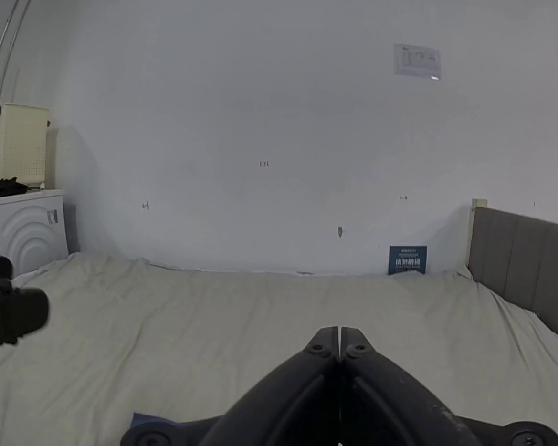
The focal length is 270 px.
please estimate depth for the spot at (392, 219)
No need to be exact. 110 centimetres
please estimate depth for the spot at (300, 116)
No need to be exact. 112 centimetres
please estimate depth for the spot at (177, 345)
No need to be exact. 61 centimetres
